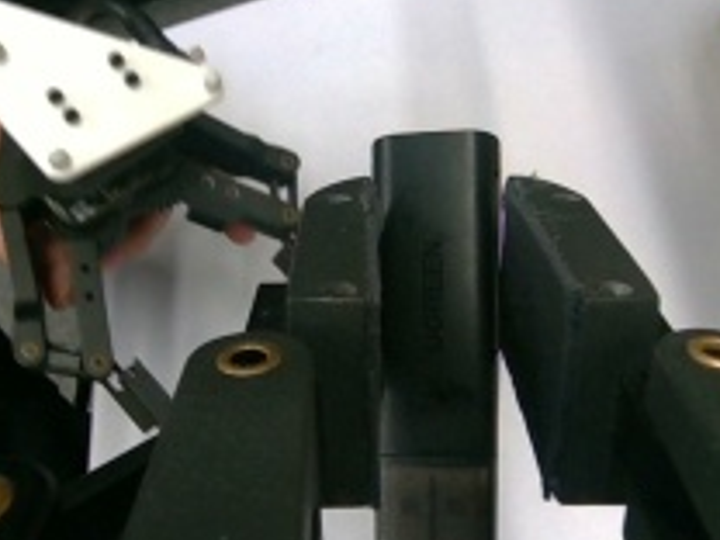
### How far from the camera would you say pixel [579, 372] is? In inches, please. Digits only.
3.0

### Tell me if pixel [143, 309] is beyond 12 inches from the camera. (Y/N)
Y

### Find which of pixel [140, 399] and pixel [320, 64] lies farther from the camera.
pixel [320, 64]

### Please compare pixel [5, 444] and pixel [129, 25] and say which is nearer to the camera.
pixel [129, 25]

